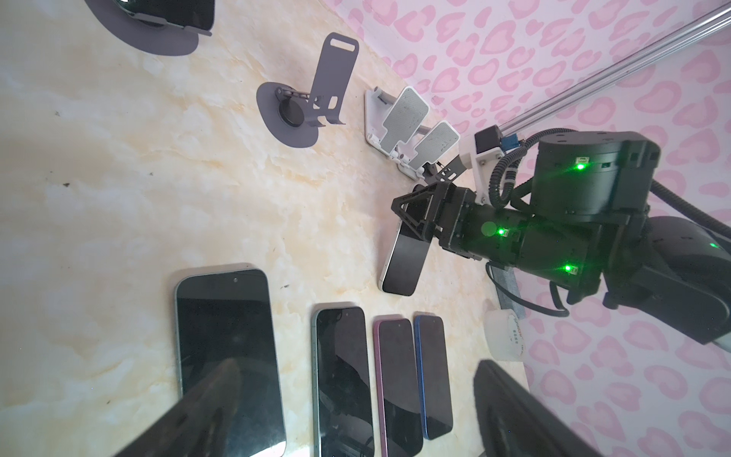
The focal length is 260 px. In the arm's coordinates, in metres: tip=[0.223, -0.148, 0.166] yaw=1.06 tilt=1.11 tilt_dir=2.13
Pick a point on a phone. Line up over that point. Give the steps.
Phone: pixel (341, 378)
Spot straight below the gripper: (214, 363)
Offset right in the image ~ 0.123 m
Offset up in the image ~ -0.015 m
Image right, in the arm's axes = (cos(yaw), sin(yaw)) = (cos(1.06), sin(1.06)) = (0.489, 0.872)
Image up, in the arm's axes = (-sin(yaw), cos(yaw)) = (-0.872, 0.489)
Move = offset right * image right + offset up * image up = 0.123 * (0.489, 0.872) + (-0.015) * (-0.872, 0.489) = (0.073, 0.100) m
New position = tip + move = (0.223, -0.148) + (0.073, 0.100) = (0.296, -0.048) m
Length of the move = sqrt(0.073**2 + 0.100**2) = 0.124 m
Lined up before the move (within 0.02 m)? 0.124 >= 0.02, so no
